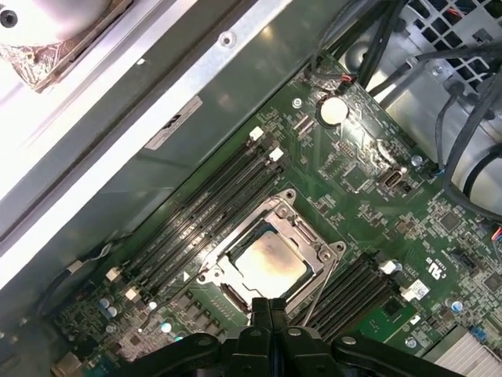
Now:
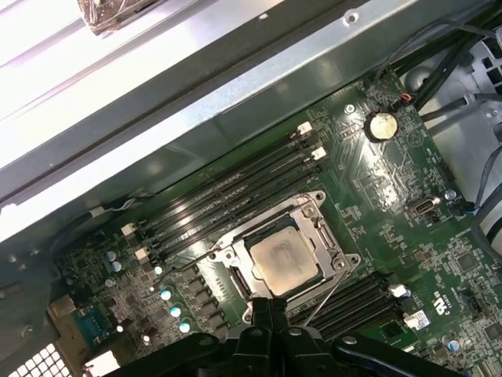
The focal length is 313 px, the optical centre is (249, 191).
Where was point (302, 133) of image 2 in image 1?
[255, 138]
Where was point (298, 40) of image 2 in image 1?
[180, 74]
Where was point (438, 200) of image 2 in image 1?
[405, 169]
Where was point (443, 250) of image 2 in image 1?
[424, 216]
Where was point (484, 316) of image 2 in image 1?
[480, 270]
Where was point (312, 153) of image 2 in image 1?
[270, 156]
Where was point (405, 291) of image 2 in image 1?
[395, 266]
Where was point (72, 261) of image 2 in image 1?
[69, 316]
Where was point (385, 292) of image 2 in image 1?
[377, 272]
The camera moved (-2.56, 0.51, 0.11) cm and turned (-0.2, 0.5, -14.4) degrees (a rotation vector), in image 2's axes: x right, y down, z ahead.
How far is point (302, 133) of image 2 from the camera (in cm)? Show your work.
Match in image 1: (255, 138)
Lens distortion: small
Corrected for the turn = (255, 138) rotated by (0.2, -0.5, 14.4) degrees = (265, 140)
Shift in x = 265 - 302 = -37 px
Pixels from centre = 265 - 249 = 16 px
Depth = (focal length * move right - pixels from centre * move ahead) / shift = (313 * (-2.56) - 16 * 0.11) / (-37) = (-801.28 - 1.76) / (-37) = -803.04 / (-37) = 21.7 cm
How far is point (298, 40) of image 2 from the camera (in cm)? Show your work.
Match in image 1: (180, 74)
Lens distortion: small
Corrected for the turn = (180, 74) rotated by (0.2, -0.5, 14.4) degrees = (209, 59)
Shift in x = 209 - 298 = -89 px
Pixels from centre = 209 - 249 = -40 px
Depth = (focal length * move right - pixels from centre * move ahead) / shift = (313 * (-2.56) - (-40) * 0.11) / (-89) = (-801.28 - (-4.4)) / (-89) = -796.88 / (-89) = 9.0 cm
